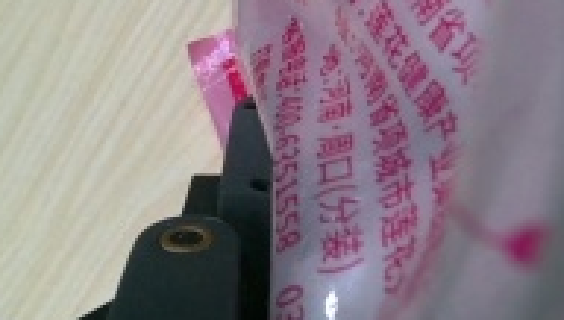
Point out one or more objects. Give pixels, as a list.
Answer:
- bag [494, 86]

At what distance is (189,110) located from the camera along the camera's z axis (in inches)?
7.58

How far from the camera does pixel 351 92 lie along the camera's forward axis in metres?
0.087

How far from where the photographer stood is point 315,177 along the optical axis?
0.282 feet

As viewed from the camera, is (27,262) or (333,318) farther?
(27,262)

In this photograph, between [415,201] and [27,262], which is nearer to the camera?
[415,201]

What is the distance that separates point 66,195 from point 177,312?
0.157 m

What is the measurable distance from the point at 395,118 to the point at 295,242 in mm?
20

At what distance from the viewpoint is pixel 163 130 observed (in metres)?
0.196

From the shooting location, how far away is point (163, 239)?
79 mm

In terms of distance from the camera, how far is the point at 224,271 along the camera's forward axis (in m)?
0.072

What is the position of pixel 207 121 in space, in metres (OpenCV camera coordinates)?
(-0.022, -0.011, 0.187)

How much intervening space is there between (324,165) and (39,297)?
0.482ft

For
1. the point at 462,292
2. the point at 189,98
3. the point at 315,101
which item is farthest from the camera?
the point at 189,98

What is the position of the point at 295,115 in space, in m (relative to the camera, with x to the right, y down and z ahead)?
(0.002, -0.006, 0.093)

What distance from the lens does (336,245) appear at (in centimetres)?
7.9

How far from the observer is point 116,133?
0.679 ft
